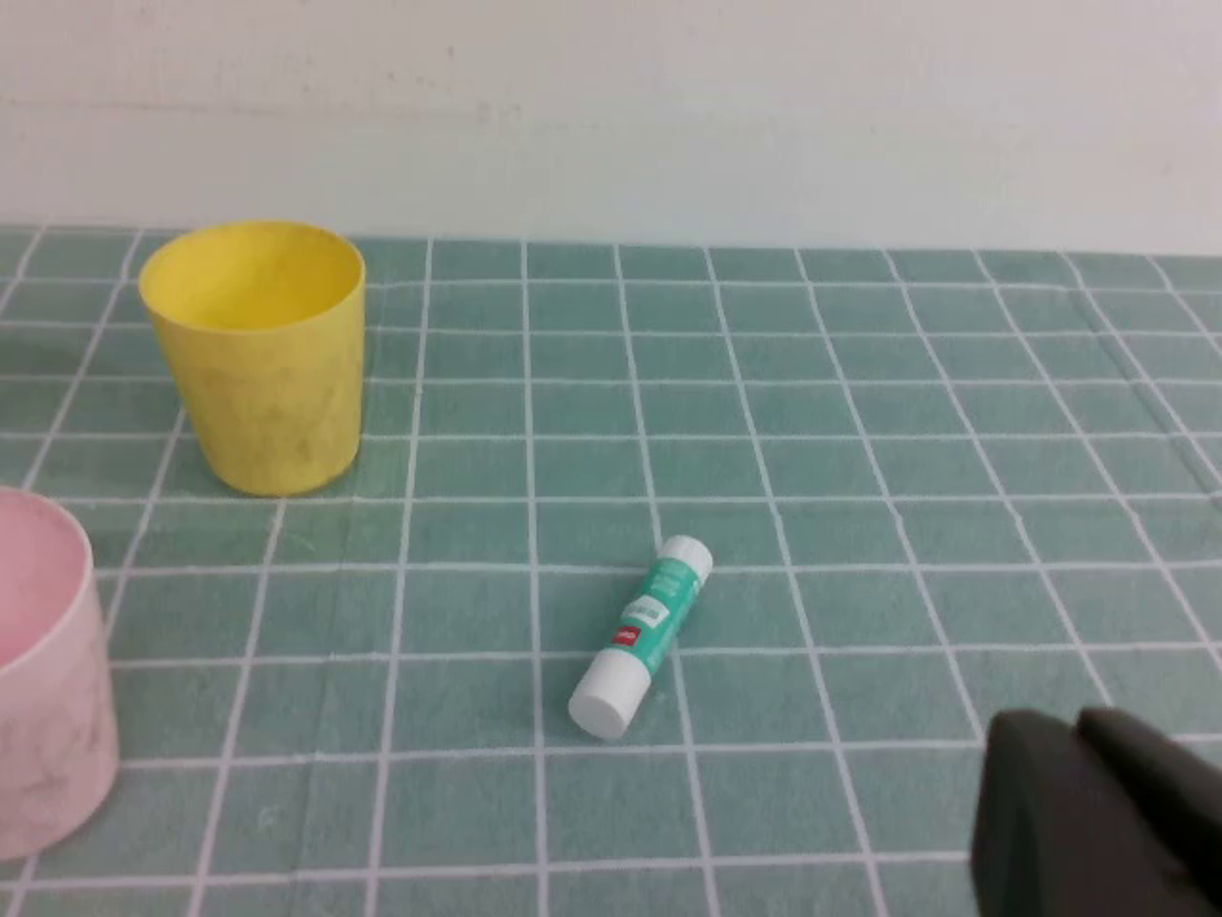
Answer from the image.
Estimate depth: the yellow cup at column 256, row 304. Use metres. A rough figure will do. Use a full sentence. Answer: The yellow cup at column 256, row 304 sits 0.48 metres from the camera.
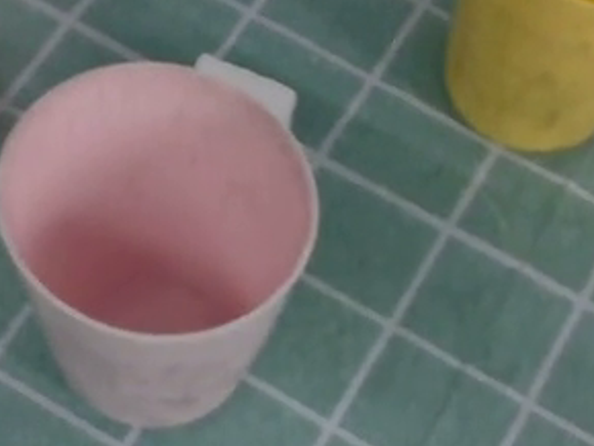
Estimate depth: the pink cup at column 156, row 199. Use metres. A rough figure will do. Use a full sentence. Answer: The pink cup at column 156, row 199 sits 0.36 metres from the camera.
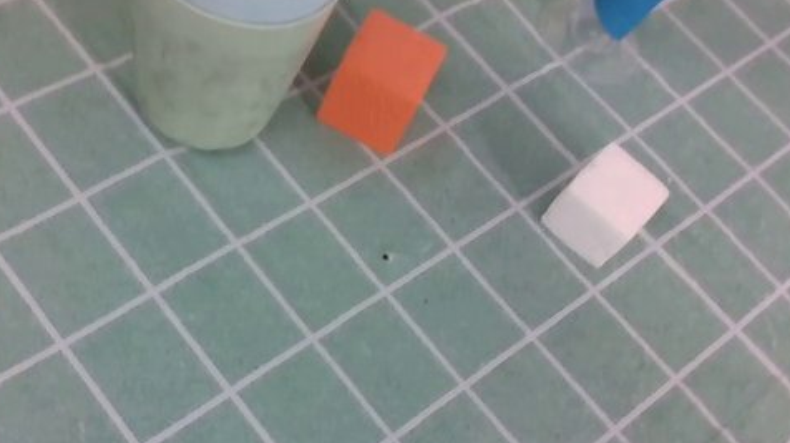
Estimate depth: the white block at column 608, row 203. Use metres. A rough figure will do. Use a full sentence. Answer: The white block at column 608, row 203 sits 0.41 metres from the camera.
